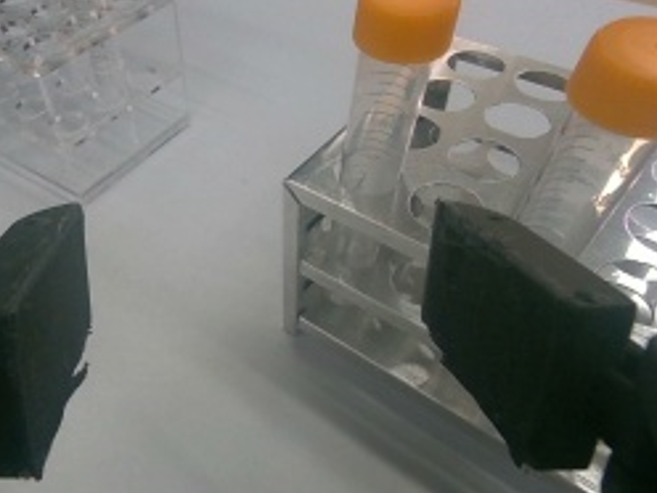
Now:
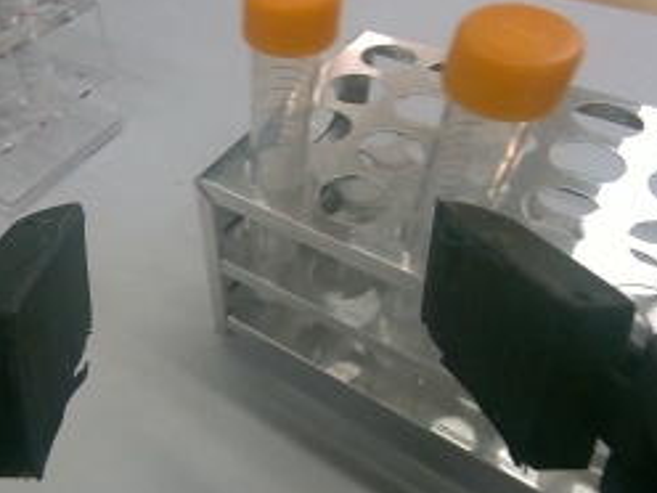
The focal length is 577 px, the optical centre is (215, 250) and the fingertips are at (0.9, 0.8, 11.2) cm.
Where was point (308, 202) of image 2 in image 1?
[398, 208]
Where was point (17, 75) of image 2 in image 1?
[89, 68]
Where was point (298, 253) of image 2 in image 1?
[378, 255]
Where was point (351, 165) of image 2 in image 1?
[440, 172]
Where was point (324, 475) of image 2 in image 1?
[390, 479]
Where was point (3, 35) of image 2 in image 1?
[84, 29]
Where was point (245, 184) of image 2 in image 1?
[334, 186]
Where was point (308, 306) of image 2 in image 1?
[382, 308]
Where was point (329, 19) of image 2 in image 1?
[447, 28]
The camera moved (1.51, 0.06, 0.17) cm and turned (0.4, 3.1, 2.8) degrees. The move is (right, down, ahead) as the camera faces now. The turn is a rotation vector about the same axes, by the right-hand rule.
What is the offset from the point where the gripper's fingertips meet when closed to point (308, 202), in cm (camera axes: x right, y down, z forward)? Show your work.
In image 1: (398, 208)
Lens distortion: small
Without the rotation = (398, 208) rotated by (-0.4, -3.1, -2.8) degrees = (362, 205)
Parallax in x = 362 - 308 = 54 px
Pixels from centre = 362 - 215 = 147 px
Depth = (focal length * move right - pixels from centre * move ahead) / parallax = (577 * 1.51 - 147 * 0.17) / 54 = (871.27 - 24.99) / 54 = 846.28 / 54 = 15.7 cm
Right of the camera = (x - centre x) * depth / focal length = (308 - 215) * 15.7 / 577 = 2.5 cm
Down from the camera = (y - centre y) * depth / focal length = (202 - 250) * 15.7 / 577 = -1.3 cm
Offset = (right, down, depth) - fingertips = (2.5, -1.3, 15.7) - (0.9, 0.8, 11.2) = (1.6, -2.1, 4.5) cm
If I closed now, would that point be between the fingertips? no
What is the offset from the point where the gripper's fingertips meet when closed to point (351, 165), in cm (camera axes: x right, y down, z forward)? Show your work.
In image 1: (440, 172)
Lens distortion: small
Without the rotation = (440, 172) rotated by (-0.4, -3.1, -2.8) degrees = (401, 168)
Parallax in x = 401 - 351 = 50 px
Pixels from centre = 401 - 215 = 186 px
Depth = (focal length * move right - pixels from centre * move ahead) / parallax = (577 * 1.51 - 186 * 0.17) / 50 = (871.27 - 31.62) / 50 = 839.65 / 50 = 16.8 cm
Right of the camera = (x - centre x) * depth / focal length = (351 - 215) * 16.8 / 577 = 4.0 cm
Down from the camera = (y - centre y) * depth / focal length = (165 - 250) * 16.8 / 577 = -2.5 cm
Offset = (right, down, depth) - fingertips = (4.0, -2.5, 16.8) - (0.9, 0.8, 11.2) = (3.1, -3.3, 5.6) cm
If I closed now, would that point be between the fingertips? no
